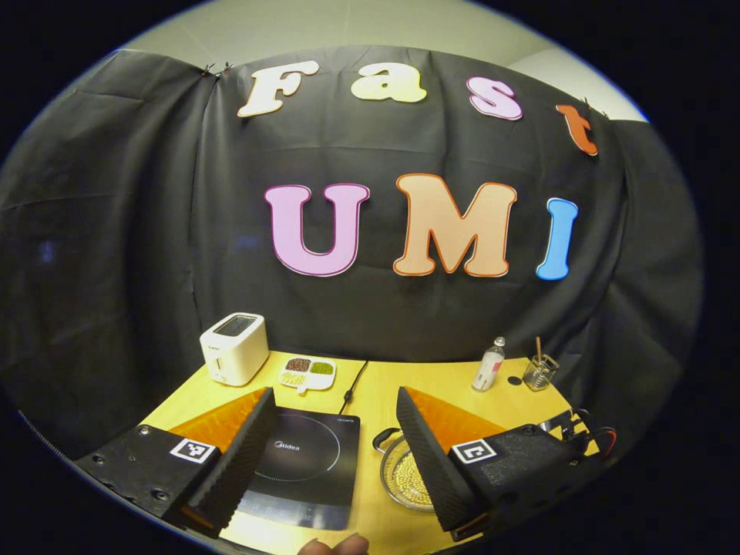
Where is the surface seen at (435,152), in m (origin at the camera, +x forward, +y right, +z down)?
(0.555, 0.183, -0.371)

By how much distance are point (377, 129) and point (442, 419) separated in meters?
0.69

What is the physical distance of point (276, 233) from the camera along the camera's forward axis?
0.64m

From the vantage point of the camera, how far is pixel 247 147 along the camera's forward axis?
0.58m

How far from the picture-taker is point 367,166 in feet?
1.90

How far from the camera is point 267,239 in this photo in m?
0.65

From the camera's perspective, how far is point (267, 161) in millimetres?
590

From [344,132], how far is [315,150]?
0.10 m

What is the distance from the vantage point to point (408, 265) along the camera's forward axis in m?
0.63

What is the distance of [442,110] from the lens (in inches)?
20.42

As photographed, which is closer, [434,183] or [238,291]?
[434,183]

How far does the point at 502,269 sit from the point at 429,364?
1.278 feet

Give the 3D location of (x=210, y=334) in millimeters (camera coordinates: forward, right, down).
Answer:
(501, -392, 162)

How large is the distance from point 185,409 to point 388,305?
628mm

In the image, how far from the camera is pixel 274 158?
1.924 feet

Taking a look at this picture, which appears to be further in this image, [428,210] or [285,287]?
[285,287]

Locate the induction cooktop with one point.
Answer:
[306,470]
